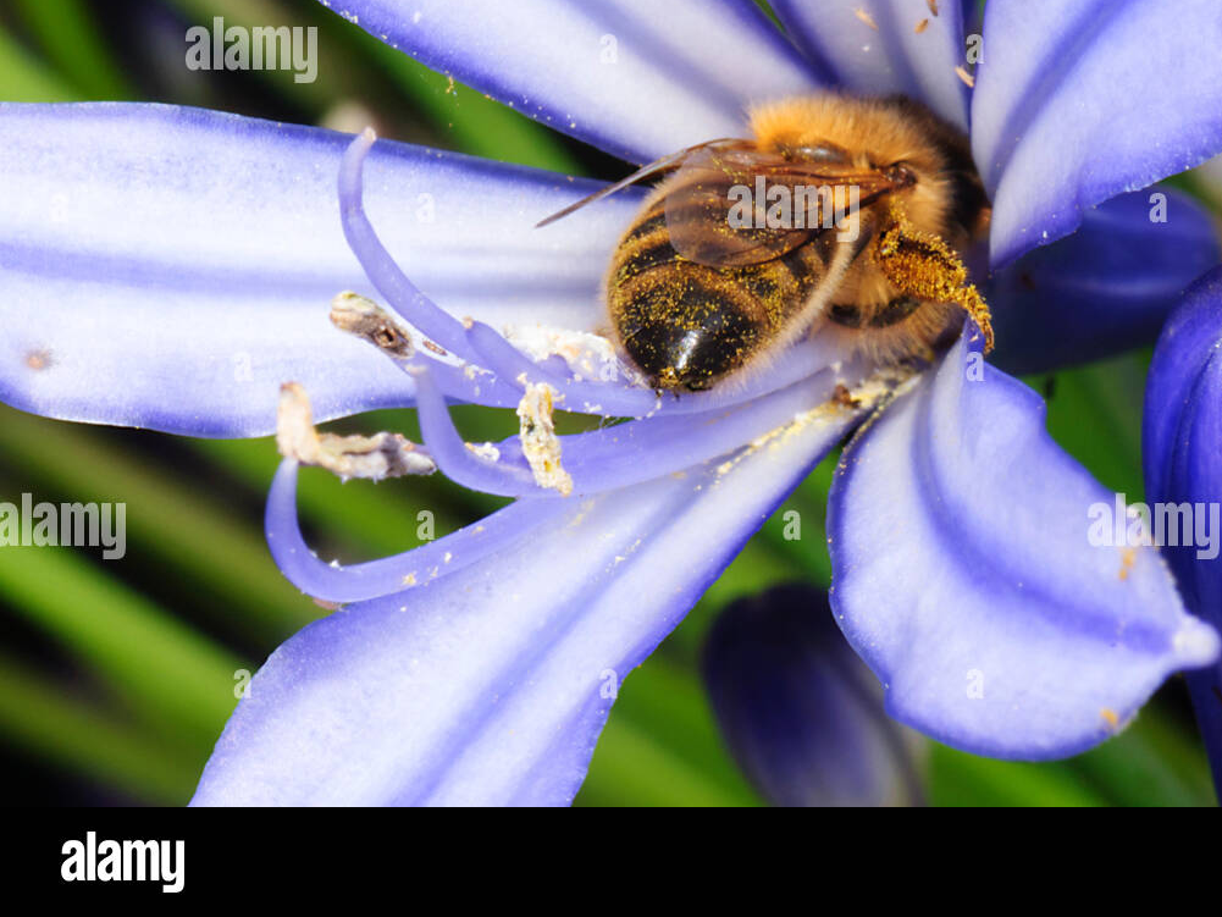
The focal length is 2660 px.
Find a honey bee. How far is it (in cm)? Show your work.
Position in the image: (800, 239)
Endpoints: (607, 299), (982, 186)
Span in the image = √((982 - 607)² + (299 - 186)²) = 392 px
Actual span ≈ 1.2 cm
Depth = focal length · actual span / span in the image = 2660 · 1.2 / 392 = 8.1 cm
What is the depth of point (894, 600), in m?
0.077
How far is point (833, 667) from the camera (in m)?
0.094
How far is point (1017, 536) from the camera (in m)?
0.074
